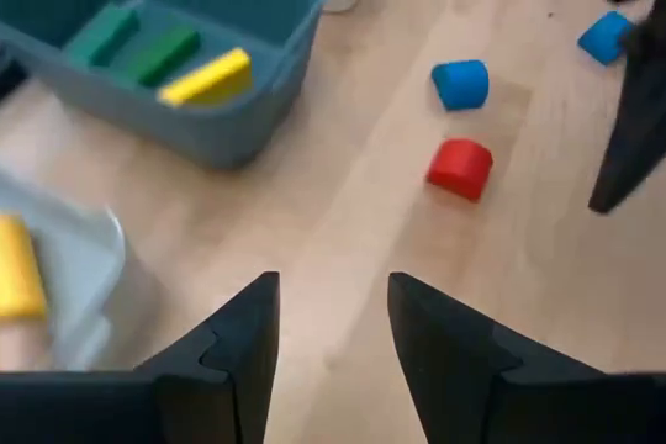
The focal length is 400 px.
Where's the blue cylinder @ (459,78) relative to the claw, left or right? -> right
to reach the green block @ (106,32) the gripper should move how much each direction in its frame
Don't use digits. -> left by six inches, up by four inches and forward by ten inches
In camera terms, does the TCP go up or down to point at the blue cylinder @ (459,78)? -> up
